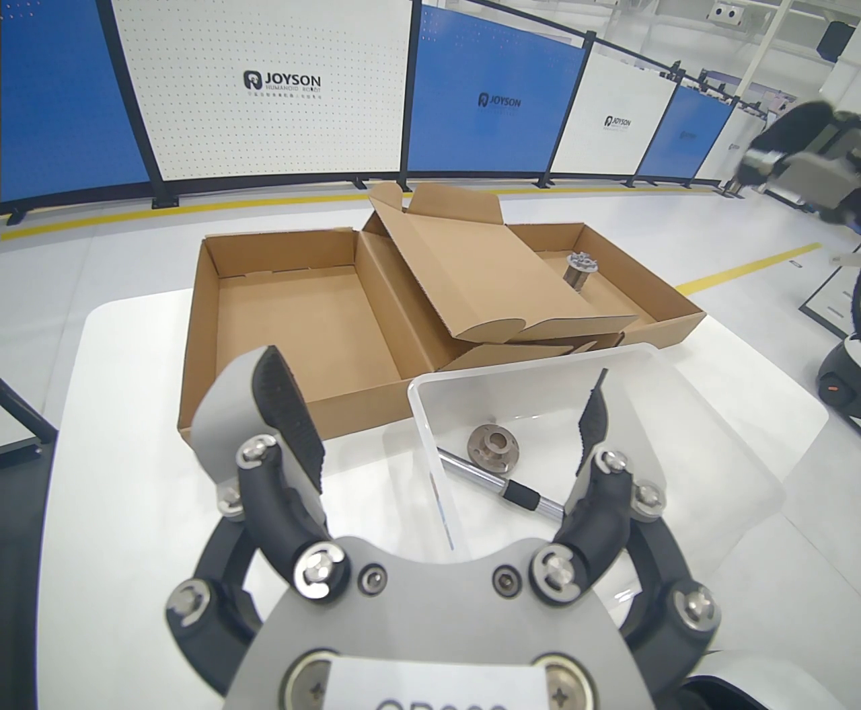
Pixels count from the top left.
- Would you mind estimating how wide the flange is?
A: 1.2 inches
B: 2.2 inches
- B
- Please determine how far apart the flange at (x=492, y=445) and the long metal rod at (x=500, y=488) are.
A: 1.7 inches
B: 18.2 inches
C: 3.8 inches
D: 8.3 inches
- A
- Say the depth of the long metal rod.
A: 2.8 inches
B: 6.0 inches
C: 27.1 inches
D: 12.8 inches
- D
